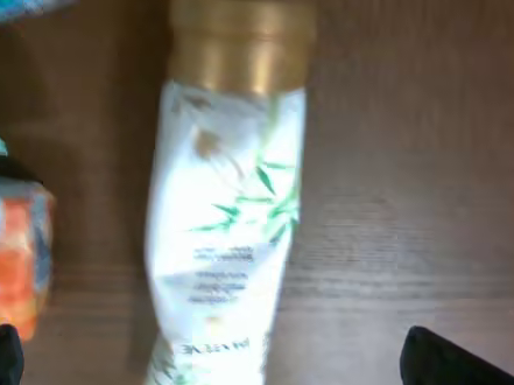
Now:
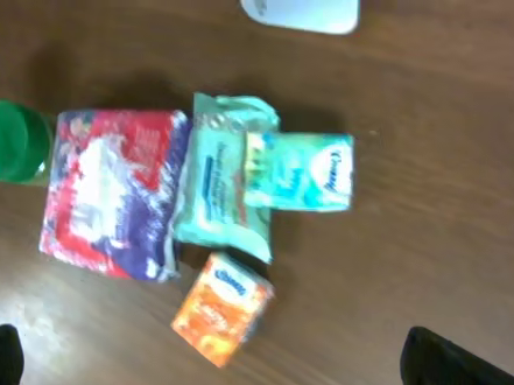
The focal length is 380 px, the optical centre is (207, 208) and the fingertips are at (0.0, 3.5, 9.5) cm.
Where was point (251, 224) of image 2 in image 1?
out of view
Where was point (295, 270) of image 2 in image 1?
[64, 138]
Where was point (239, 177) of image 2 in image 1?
out of view
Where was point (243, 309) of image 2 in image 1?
[8, 250]
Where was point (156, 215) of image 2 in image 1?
out of view
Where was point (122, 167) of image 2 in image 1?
out of view
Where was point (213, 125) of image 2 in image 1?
out of view
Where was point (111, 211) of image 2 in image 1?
out of view
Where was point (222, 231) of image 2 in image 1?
out of view
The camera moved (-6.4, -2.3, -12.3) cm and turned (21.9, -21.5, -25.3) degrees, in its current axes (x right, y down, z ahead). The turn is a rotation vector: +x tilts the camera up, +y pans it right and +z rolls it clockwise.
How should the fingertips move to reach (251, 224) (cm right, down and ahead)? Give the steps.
Same point in image 1: out of view, so can't triangulate
Depth: about 28.6 cm
Right of the camera = (x - centre x) * depth / focal length = (251 - 207) * 28.6 / 380 = 3.3 cm
Down from the camera = (y - centre y) * depth / focal length = (224 - 208) * 28.6 / 380 = 1.2 cm
From the fingertips = (right, down, depth) - fingertips = (3.3, 1.2, 28.6) - (0.0, 3.5, 9.5) = (3.3, -2.3, 19.1) cm
Would the fingertips close on that exact spot? no
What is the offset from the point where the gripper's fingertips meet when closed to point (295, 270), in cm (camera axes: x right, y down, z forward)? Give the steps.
Same point in image 1: (64, 138)
Lens distortion: small
With the camera's turn undone = (64, 138) rotated by (-21.9, 21.5, 25.3) degrees = (220, 261)
Shift in x = 220 - 295 = -75 px
Pixels from centre = 220 - 207 = 13 px
Depth = (focal length * move right - pixels from centre * move ahead) / shift = (380 * (-6.4) - 13 * (-12.3)) / (-75) = (-2432 - (-159.9)) / (-75) = -2272.1 / (-75) = 30.3 cm
Right of the camera = (x - centre x) * depth / focal length = (295 - 207) * 30.3 / 380 = 7.0 cm
Down from the camera = (y - centre y) * depth / focal length = (270 - 208) * 30.3 / 380 = 4.9 cm
From the fingertips = (right, down, depth) - fingertips = (7.0, 4.9, 30.3) - (0.0, 3.5, 9.5) = (7.0, 1.4, 20.8) cm
Would the fingertips close on that exact spot? no
